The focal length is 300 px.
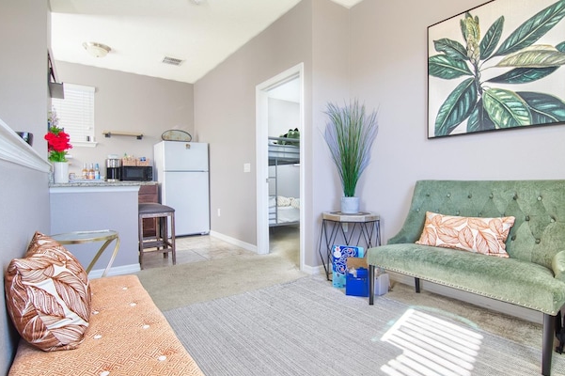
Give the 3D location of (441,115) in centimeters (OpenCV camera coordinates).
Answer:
(130, -59, 243)

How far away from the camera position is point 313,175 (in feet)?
9.88

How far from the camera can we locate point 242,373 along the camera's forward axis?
148cm

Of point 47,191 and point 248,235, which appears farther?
point 248,235

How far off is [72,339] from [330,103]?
9.02 feet

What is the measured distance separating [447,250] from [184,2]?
3.40 meters

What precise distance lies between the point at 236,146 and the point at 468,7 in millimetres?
3080

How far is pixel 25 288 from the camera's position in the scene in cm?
97

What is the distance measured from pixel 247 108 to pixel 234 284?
7.68 feet

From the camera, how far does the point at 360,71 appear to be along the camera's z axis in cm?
310

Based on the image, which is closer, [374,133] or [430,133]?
[430,133]

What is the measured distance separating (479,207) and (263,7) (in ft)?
9.40

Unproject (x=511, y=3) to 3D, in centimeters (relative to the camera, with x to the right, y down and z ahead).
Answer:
(157, -126, 202)

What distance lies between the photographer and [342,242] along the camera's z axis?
3151mm

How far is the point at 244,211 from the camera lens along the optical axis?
4238mm

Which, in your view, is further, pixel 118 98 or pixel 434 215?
pixel 118 98

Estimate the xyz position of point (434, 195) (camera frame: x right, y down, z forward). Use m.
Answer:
(1.23, 0.06, 2.41)

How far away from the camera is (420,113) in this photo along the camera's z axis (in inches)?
102

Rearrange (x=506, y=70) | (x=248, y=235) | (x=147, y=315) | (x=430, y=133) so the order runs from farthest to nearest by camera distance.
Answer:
(x=248, y=235), (x=430, y=133), (x=506, y=70), (x=147, y=315)

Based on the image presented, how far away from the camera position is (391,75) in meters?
2.81

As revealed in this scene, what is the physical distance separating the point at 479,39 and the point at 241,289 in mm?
2726

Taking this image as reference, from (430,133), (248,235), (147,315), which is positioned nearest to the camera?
(147,315)

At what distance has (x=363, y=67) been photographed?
306 cm
